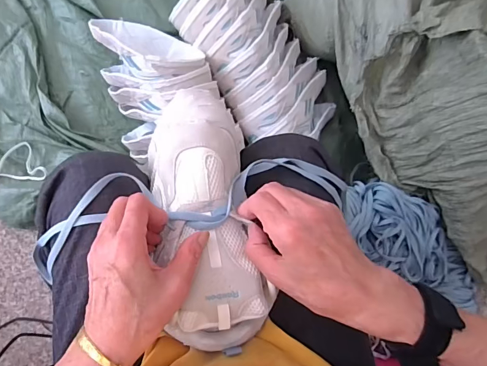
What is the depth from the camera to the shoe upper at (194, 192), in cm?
37.6
